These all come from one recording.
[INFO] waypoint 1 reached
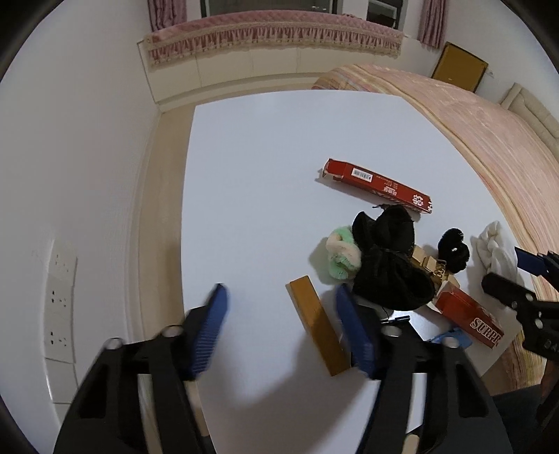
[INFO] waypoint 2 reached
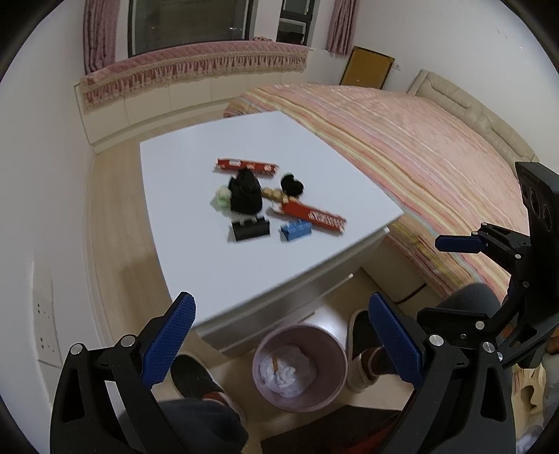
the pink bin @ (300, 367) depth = 54.7 centimeters
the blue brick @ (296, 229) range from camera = 24.3 centimeters
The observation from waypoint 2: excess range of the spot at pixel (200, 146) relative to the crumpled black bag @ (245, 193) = 10.0 centimeters
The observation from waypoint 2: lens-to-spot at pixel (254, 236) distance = 24.1 centimeters
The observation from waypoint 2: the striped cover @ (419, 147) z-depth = 69.2 centimeters
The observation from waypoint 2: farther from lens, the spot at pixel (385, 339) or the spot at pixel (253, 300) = The spot at pixel (253, 300)
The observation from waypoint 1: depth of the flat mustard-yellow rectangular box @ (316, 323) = 11.3 centimeters
